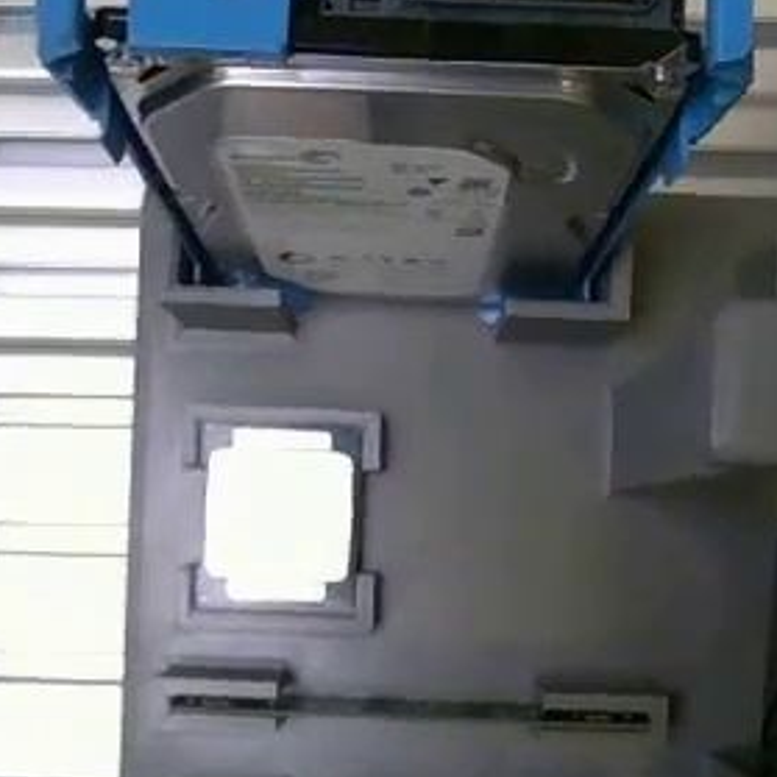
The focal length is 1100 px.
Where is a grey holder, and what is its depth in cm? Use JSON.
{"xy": [469, 485], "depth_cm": 32.7}
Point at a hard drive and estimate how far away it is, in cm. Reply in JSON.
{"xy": [402, 176], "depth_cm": 22.2}
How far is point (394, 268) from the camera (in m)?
0.287
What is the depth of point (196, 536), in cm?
32.8
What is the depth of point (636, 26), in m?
0.179
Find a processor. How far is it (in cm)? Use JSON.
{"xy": [282, 513], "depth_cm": 31.5}
